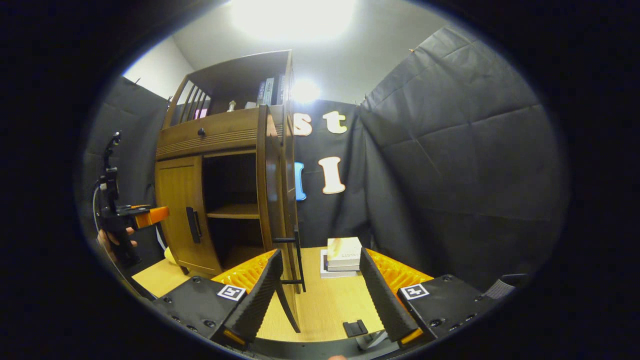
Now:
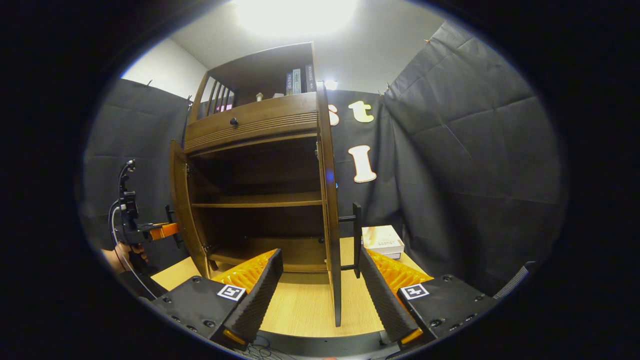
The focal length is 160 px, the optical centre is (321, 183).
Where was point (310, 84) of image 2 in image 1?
[281, 95]
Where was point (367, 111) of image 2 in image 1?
[341, 122]
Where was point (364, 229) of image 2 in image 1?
[330, 240]
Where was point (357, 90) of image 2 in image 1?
[334, 100]
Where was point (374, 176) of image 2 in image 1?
[343, 188]
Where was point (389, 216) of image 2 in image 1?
[357, 228]
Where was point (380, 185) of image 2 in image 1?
[349, 197]
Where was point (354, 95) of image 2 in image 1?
[330, 105]
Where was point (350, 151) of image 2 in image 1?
[320, 162]
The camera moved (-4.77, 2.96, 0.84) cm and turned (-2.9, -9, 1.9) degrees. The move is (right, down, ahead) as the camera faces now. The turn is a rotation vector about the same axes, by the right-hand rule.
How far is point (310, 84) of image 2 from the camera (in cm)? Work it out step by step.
In image 1: (281, 95)
Lens distortion: too large to triangulate
Depth: about 55.8 cm
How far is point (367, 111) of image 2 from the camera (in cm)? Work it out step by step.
In image 1: (341, 122)
Lens distortion: too large to triangulate
Depth: about 123.5 cm
